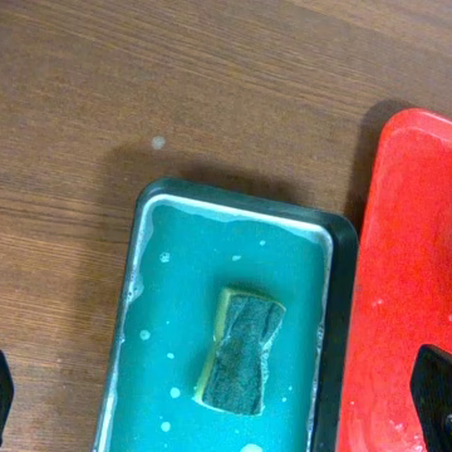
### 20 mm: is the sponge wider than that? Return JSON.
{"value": true}

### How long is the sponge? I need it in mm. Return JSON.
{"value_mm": 96}

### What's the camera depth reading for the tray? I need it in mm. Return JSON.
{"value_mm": 338}

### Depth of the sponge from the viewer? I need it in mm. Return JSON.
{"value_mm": 330}

